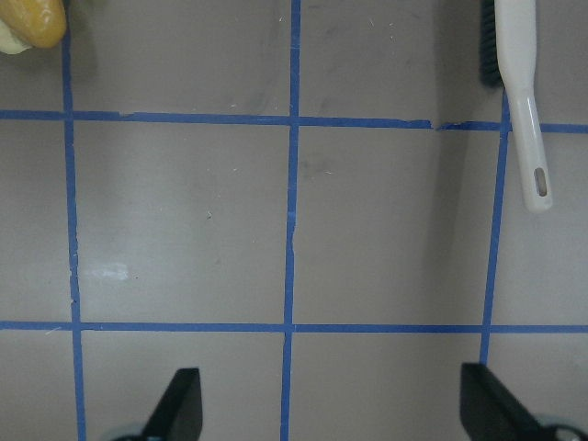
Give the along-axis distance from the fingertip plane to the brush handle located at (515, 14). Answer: 278mm
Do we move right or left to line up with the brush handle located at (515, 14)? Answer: right
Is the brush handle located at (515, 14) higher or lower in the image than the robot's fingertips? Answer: higher
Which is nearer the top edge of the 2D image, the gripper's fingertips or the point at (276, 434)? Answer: the gripper's fingertips
